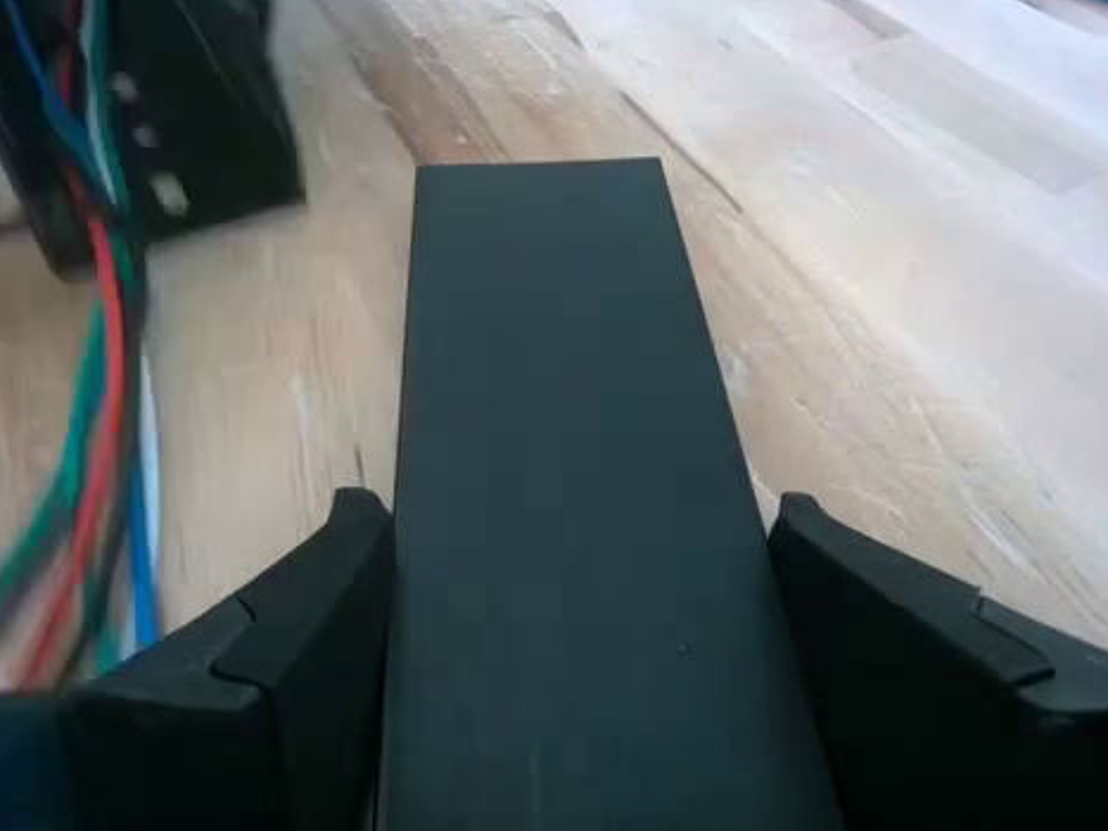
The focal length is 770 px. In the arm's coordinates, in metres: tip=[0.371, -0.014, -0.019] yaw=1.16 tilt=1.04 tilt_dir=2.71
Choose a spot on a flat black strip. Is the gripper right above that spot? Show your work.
Flat black strip: at (561, 452)
Going straight down, the gripper lands at: (598, 537)
Gap right in the picture ≈ -0.006 m
Gap up in the picture ≈ 0.005 m
Picture right, in the arm's axes = (cos(yaw), sin(yaw)) = (cos(1.16), sin(1.16)) = (0.399, 0.917)
Picture up, in the arm's axes = (-sin(yaw), cos(yaw)) = (-0.917, 0.399)
Move = gap right × picture right + gap up × picture up = -0.006 × (0.399, 0.917) + 0.005 × (-0.917, 0.399) = (-0.007, -0.004) m
New position = tip + move = (0.371, -0.014) + (-0.007, -0.004) = (0.364, -0.018) m
Length of the move = √((-0.007)² + (-0.004)²) = 0.008 m
Lined up (within 0.02 m)? 0.008 < 0.02, so yes
